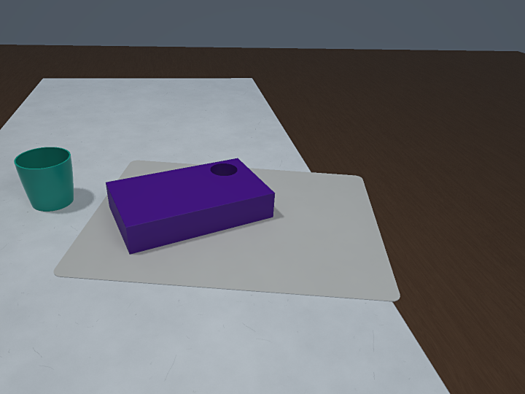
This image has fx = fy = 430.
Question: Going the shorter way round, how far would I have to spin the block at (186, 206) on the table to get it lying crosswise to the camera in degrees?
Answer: 28°

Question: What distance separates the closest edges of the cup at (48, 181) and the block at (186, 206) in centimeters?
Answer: 5.1cm

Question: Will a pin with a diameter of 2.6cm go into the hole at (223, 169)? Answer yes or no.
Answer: yes

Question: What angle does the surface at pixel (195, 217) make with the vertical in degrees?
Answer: 0°

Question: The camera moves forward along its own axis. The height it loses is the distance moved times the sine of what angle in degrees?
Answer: 31°

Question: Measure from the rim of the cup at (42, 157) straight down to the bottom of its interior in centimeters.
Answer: 6.7cm

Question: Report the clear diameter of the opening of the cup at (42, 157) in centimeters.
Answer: 6.6cm

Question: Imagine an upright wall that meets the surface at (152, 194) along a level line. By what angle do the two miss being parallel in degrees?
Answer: 90°

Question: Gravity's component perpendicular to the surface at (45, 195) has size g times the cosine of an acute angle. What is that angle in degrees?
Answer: 83°

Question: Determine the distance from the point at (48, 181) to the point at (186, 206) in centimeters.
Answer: 19.0cm

